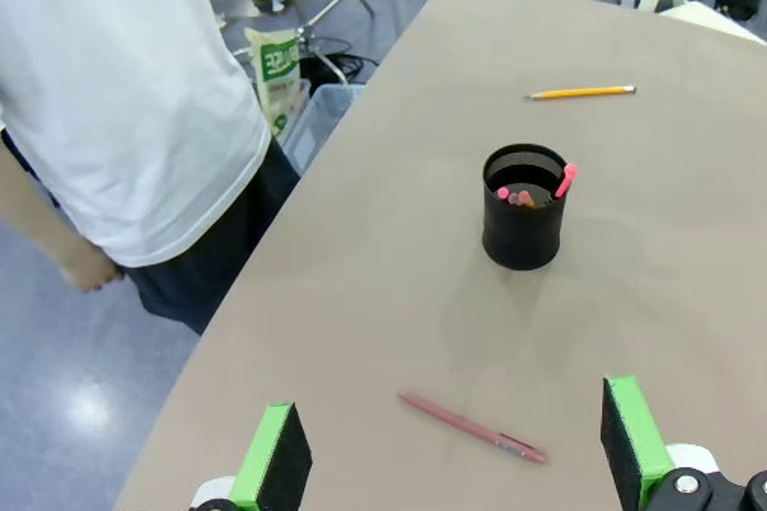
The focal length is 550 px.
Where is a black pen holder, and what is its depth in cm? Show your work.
Pixel: (521, 236)
Edge pixels: (524, 144), (524, 269)
Apparent size = 269 - 144 = 125 px
Actual size: about 12.5 cm
Distance from the camera = focal length * actual size / apparent size = 550 * 12.5 / 125 = 55.0 cm
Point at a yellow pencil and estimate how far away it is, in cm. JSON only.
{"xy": [590, 89], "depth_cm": 71.3}
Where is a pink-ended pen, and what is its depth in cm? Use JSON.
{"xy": [524, 451], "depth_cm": 44.4}
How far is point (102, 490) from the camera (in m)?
1.320
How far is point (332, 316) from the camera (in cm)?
53.9
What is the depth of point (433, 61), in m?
0.778
